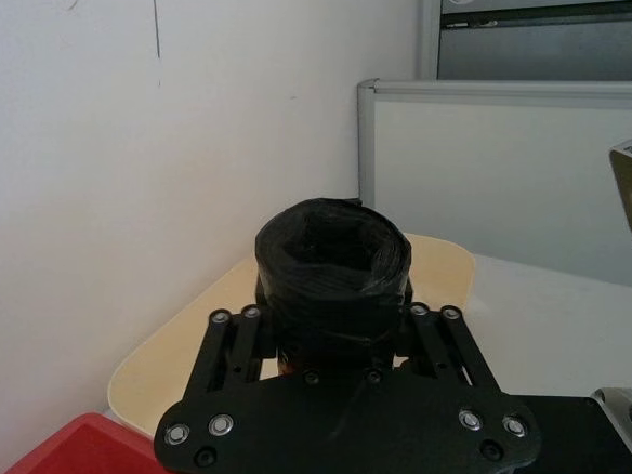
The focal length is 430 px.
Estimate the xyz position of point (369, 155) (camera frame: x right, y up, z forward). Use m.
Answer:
(0.093, 0.141, 0.738)

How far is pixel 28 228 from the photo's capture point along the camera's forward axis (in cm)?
32.3

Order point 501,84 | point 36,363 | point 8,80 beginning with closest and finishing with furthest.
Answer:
point 8,80
point 36,363
point 501,84

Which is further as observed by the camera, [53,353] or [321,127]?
[321,127]

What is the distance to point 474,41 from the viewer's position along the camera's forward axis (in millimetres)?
770

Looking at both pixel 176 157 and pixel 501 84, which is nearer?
pixel 176 157

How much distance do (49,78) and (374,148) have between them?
20.22 inches

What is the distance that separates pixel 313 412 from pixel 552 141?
23.54 inches

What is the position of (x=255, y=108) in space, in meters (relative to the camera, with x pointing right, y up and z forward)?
(-0.069, 0.148, 0.492)

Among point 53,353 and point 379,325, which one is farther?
point 53,353

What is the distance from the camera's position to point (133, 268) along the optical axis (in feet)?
1.346

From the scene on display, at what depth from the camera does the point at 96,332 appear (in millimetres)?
402

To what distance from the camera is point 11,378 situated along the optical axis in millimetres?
343

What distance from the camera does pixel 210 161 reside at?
454mm

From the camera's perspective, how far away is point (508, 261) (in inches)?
27.35

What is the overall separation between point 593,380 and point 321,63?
19.85 inches

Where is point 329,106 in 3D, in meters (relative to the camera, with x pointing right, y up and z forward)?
(0.020, 0.189, 0.621)

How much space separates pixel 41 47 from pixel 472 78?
0.726 metres

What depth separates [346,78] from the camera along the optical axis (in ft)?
2.093

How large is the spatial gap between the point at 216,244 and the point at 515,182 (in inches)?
17.51

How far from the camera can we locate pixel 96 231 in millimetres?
367

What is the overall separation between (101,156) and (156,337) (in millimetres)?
174

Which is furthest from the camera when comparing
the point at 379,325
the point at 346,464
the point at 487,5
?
the point at 487,5
